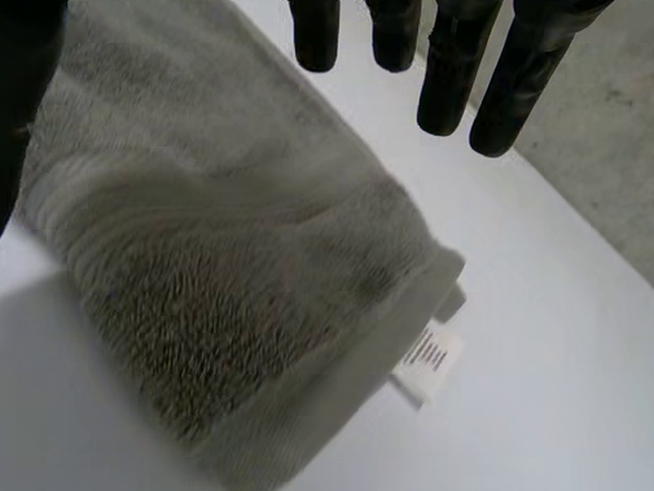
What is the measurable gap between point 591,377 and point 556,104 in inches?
13.08

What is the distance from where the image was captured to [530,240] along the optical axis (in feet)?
1.613

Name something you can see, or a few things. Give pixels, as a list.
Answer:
- small white label (431, 358)

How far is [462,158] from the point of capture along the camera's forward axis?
51.8cm

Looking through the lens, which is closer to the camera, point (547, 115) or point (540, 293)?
point (540, 293)

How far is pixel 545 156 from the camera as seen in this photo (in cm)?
61.1

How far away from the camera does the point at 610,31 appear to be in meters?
0.545

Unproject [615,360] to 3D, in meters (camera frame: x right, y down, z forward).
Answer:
(0.233, 0.093, 0.423)

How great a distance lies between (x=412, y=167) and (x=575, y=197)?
273 mm

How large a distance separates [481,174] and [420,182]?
117 mm

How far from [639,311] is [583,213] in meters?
0.134

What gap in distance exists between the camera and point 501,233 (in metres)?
0.467

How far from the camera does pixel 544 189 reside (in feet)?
1.952

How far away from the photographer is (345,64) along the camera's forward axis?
0.494 m

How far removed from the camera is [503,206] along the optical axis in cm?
50.5

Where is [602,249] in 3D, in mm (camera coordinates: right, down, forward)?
(306, 5, 587)
